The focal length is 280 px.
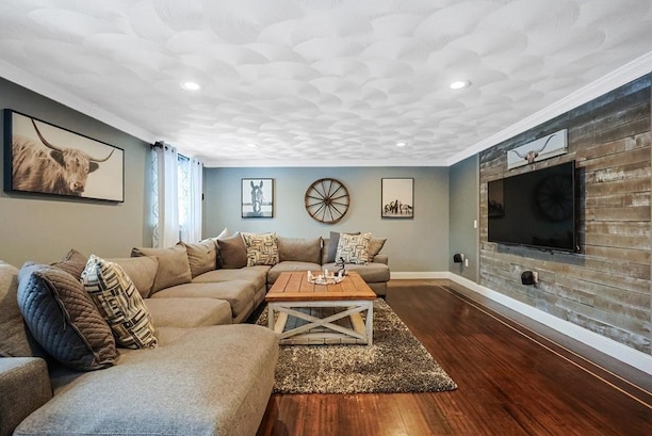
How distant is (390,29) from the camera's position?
1.71 m

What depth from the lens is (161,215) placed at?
13.3 ft

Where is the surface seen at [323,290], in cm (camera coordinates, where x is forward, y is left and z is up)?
(258, 2, -66)

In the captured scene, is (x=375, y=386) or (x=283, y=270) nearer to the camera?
(x=375, y=386)

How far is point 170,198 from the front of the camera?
4.21 meters

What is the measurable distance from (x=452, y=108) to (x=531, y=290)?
7.36ft

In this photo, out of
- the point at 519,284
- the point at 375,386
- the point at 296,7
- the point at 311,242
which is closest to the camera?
the point at 296,7

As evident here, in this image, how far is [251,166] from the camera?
5502mm

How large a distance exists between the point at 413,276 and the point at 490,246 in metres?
1.72

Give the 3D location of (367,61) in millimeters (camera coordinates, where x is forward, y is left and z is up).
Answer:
(2057, -299, 1135)

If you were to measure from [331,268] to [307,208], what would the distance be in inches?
69.0

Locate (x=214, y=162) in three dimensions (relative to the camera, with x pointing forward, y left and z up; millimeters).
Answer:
(5488, 2125, 1060)

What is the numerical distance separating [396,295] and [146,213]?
3.70 metres

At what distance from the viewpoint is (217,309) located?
7.19ft

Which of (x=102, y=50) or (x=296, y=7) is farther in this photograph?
(x=102, y=50)

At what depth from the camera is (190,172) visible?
4835mm

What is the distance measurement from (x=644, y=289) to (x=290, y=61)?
310cm

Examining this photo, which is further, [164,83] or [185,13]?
[164,83]

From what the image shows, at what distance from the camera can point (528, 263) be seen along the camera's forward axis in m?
3.27

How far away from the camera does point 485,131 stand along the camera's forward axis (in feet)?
12.0

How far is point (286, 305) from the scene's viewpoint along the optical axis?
263 cm

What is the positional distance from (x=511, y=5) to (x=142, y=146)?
417 centimetres

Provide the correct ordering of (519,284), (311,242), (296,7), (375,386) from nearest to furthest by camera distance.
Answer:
1. (296,7)
2. (375,386)
3. (519,284)
4. (311,242)
